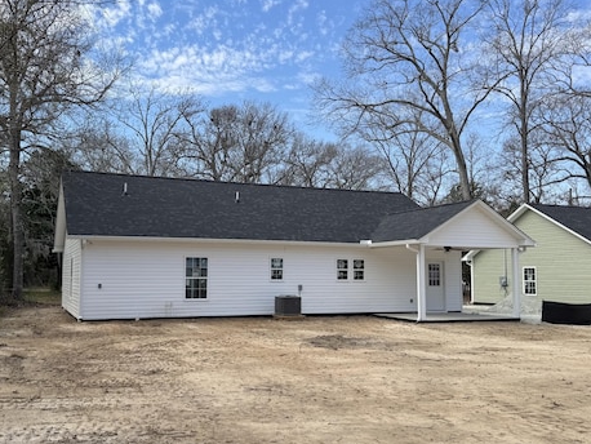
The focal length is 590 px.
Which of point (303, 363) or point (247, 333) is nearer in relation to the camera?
point (303, 363)

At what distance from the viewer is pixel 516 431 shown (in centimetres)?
620

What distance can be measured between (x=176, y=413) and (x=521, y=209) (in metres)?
24.5

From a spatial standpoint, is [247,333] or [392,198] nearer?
[247,333]

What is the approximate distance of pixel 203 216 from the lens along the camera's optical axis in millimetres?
19786

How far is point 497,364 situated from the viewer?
1089 centimetres

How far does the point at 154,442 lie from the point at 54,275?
112 ft

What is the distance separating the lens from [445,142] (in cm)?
3495

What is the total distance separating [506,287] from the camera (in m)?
28.3

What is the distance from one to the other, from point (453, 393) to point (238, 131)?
36272 mm

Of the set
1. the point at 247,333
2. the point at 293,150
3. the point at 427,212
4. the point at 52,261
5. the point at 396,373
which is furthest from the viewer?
the point at 293,150

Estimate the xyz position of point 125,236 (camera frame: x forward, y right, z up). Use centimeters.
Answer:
(1730, -509, -44)

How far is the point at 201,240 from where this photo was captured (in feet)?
60.4

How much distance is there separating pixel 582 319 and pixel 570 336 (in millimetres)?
3611

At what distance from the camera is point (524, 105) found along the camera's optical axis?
35156 millimetres

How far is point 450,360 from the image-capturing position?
11.2 meters

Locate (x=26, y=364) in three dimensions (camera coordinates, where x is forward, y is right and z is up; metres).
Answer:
(9.96, -4.71, -2.49)

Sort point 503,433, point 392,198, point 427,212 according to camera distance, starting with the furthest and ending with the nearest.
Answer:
1. point 392,198
2. point 427,212
3. point 503,433

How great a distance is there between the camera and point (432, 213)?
20158 millimetres

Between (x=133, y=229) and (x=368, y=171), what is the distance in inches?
1239

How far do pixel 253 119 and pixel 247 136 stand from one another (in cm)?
140

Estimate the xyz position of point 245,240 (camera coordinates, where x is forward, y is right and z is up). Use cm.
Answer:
(1898, -162, -61)

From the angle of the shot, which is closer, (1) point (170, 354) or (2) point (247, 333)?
(1) point (170, 354)
